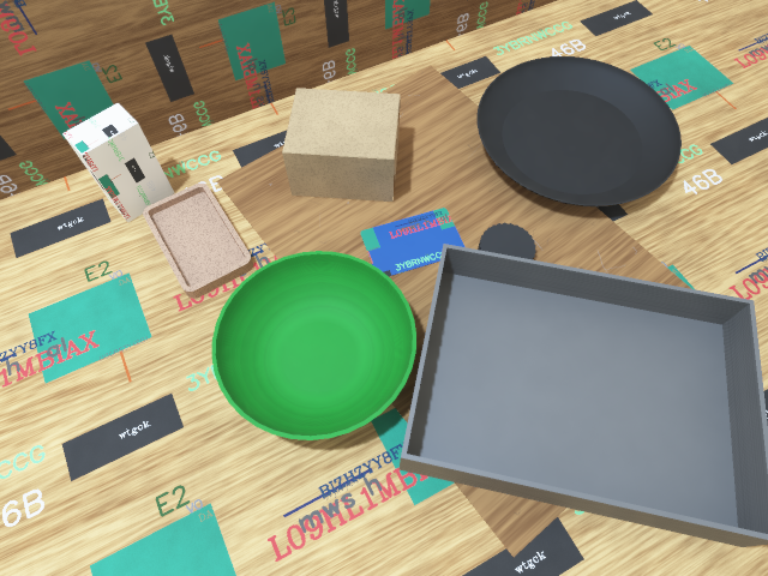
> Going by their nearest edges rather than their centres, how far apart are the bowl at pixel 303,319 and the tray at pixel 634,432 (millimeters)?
4 mm
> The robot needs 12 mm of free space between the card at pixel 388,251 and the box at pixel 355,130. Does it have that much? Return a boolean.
true
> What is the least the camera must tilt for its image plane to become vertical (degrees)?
62°
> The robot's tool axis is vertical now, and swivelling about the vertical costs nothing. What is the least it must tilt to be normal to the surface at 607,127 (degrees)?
0°
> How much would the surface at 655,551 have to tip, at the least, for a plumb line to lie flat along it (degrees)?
90°
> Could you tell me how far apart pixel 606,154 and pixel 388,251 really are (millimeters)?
244 mm
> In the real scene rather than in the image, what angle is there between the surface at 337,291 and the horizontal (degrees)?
39°
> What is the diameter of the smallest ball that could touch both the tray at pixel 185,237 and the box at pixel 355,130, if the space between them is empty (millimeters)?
64 mm
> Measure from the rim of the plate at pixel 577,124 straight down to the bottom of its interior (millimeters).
20 mm
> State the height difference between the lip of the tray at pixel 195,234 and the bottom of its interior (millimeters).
8 mm
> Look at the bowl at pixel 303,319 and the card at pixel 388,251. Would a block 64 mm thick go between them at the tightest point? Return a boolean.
false
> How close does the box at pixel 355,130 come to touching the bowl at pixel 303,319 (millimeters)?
86 mm
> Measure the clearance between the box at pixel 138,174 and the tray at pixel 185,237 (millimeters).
7 mm
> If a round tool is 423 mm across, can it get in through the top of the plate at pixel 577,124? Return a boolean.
false
